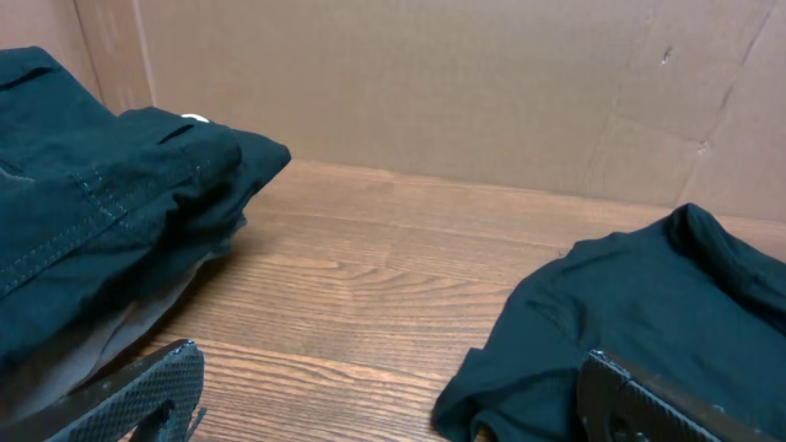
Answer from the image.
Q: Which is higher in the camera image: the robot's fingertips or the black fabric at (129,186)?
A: the black fabric at (129,186)
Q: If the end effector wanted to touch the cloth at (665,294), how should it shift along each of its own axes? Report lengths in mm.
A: right 280 mm / down 174 mm / forward 265 mm
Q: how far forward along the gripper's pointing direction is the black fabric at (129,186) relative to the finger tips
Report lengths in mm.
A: around 133 mm
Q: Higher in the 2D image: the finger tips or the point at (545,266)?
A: the point at (545,266)
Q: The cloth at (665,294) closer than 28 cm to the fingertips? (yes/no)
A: no
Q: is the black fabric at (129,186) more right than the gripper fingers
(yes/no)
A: no
